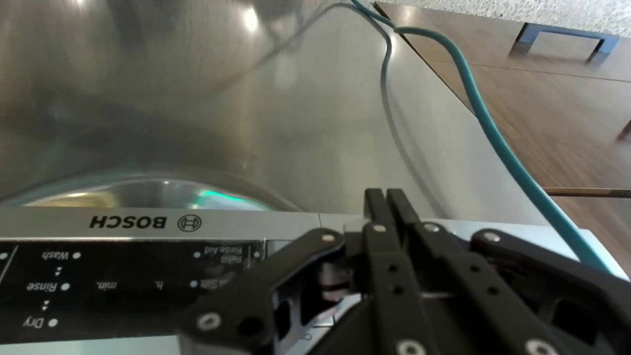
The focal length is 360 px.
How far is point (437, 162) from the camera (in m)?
0.316
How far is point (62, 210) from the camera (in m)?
0.177
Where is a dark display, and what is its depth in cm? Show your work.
Location: (122, 296)
Opposite edges: (133, 238), (133, 336)
Apparent size = 336 - 238 = 98 px
Actual size: about 4.6 cm
Distance from the camera = focal length * actual size / apparent size = 360 * 4.6 / 98 = 16.9 cm
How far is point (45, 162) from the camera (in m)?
0.232
